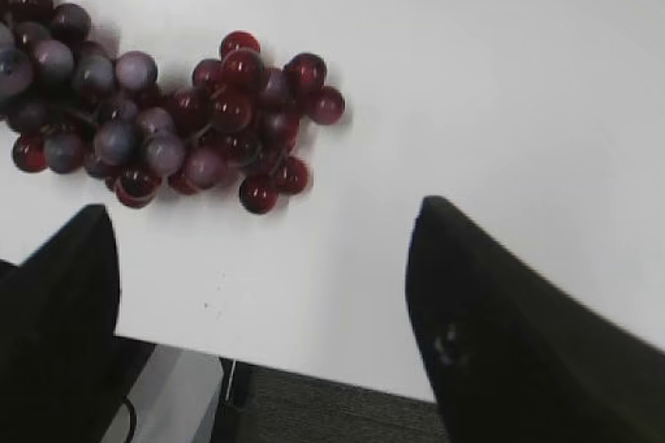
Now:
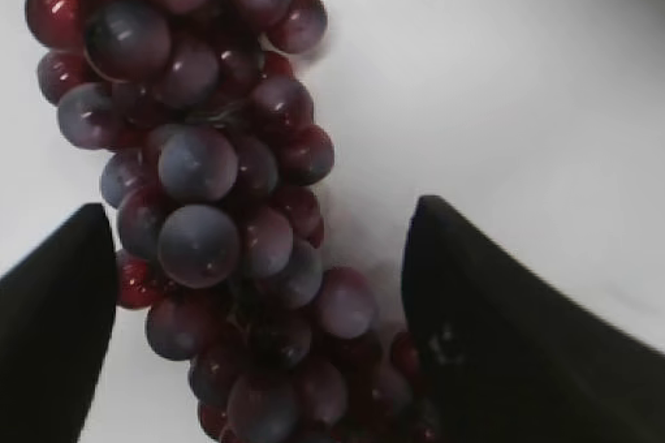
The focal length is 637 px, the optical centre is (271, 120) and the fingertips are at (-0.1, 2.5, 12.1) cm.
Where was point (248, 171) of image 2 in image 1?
[27, 38]
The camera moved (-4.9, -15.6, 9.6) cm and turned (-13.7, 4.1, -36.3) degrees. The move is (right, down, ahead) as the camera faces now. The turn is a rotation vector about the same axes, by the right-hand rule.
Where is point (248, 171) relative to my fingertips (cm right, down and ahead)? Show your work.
Match in image 1: (27, 38)
Lens distortion: small
Corrected for the turn = (27, 38) rotated by (13.7, -4.1, 36.3) degrees = (110, -283)
Shift in y = -283 − 171 = -454 px
Pixels from centre = -283 − 120 = -403 px
Depth = (focal length × move down − pixels from centre × move ahead) / shift = (637 × (-15.6) − (-403) × 9.6) / (-454) = (-9937.2 − (-3868.8)) / (-454) = -6068.4 / (-454) = 13.4 cm
Right of the camera = (x − centre x) × depth / focal length = (248 − 271) × 13.4 / 637 = -0.5 cm
Down from the camera = (y − centre y) × depth / focal length = (171 − 120) × 13.4 / 637 = 1.1 cm
From the fingertips = (right, down, depth) − fingertips = (-0.5, 1.1, 13.4) − (-0.1, 2.5, 12.1) = (-0.4, -1.4, 1.3) cm
Between the fingers? no
